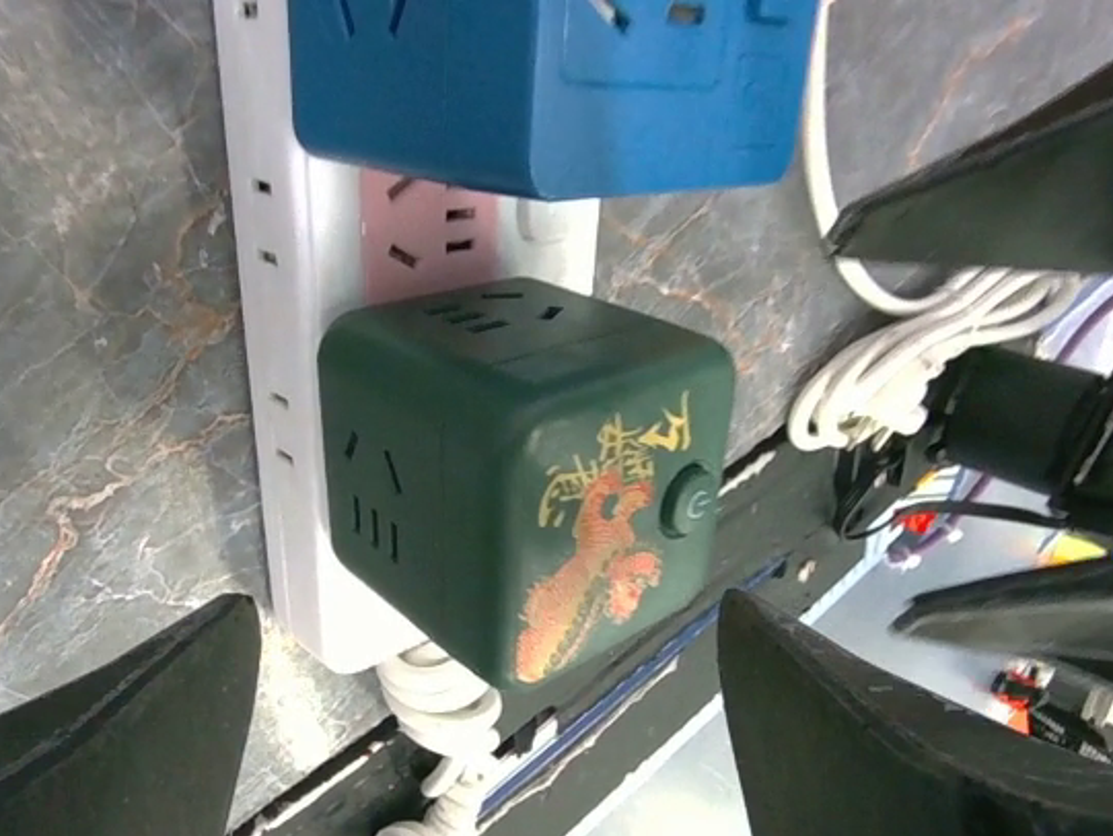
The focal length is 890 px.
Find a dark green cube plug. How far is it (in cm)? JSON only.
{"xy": [521, 402], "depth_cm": 13.2}
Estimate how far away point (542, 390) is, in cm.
13.4
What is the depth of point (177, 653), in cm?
11.1
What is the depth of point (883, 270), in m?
0.373
